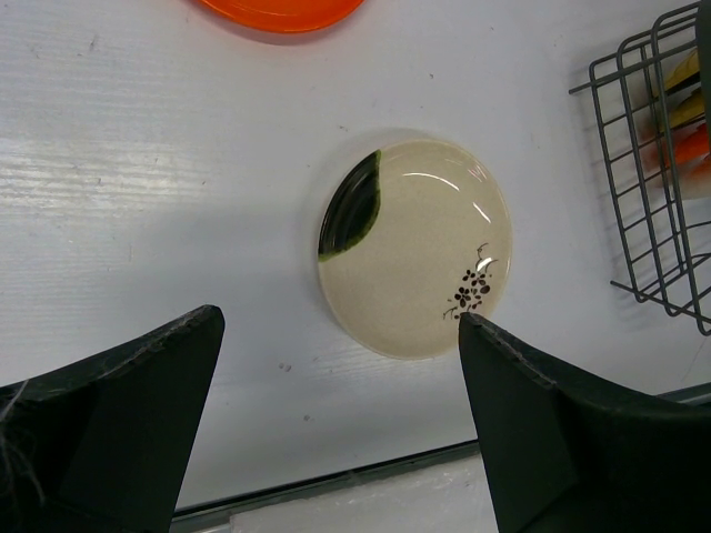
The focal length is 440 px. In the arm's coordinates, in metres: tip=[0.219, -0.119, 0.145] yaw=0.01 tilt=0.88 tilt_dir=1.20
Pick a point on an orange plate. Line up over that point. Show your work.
Orange plate: at (270, 16)
Going straight down, the gripper lands at: (258, 279)
Offset right in the picture ≈ 0.007 m
Offset up in the picture ≈ 0.153 m
Picture right, in the arm's axes = (cos(yaw), sin(yaw)) = (cos(0.01), sin(0.01)) = (1.000, 0.010)
Picture up, in the arm's axes = (-sin(yaw), cos(yaw)) = (-0.010, 1.000)
Move = offset right × picture right + offset up × picture up = 0.007 × (1.000, 0.010) + 0.153 × (-0.010, 1.000) = (0.005, 0.153) m
New position = tip + move = (0.219, -0.119) + (0.005, 0.153) = (0.224, 0.034) m
Length of the move = √(0.005² + 0.153²) = 0.153 m
Lined up to begin with (within 0.02 m)? 0.153 ≥ 0.02, so no
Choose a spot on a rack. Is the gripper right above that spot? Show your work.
Rack: at (664, 235)
Going straight down, the gripper lands at: (258, 279)
Offset right in the picture ≈ 0.387 m
Offset up in the picture ≈ 0.026 m
Picture right, in the arm's axes = (cos(yaw), sin(yaw)) = (cos(0.01), sin(0.01)) = (1.000, 0.010)
Picture up, in the arm's axes = (-sin(yaw), cos(yaw)) = (-0.010, 1.000)
Move = offset right × picture right + offset up × picture up = 0.387 × (1.000, 0.010) + 0.026 × (-0.010, 1.000) = (0.387, 0.030) m
New position = tip + move = (0.219, -0.119) + (0.387, 0.030) = (0.606, -0.089) m
Length of the move = √(0.387² + 0.030²) = 0.388 m
Lined up (within 0.02 m)? 0.388 ≥ 0.02, so no
